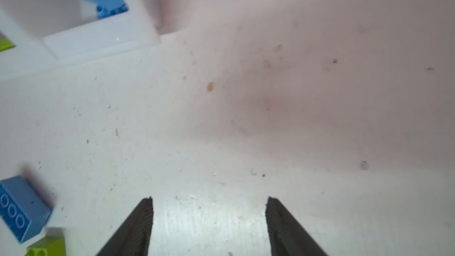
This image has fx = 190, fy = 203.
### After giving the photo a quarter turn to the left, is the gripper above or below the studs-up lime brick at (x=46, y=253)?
above

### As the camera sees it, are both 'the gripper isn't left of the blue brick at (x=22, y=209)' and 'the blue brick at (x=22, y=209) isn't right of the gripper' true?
yes

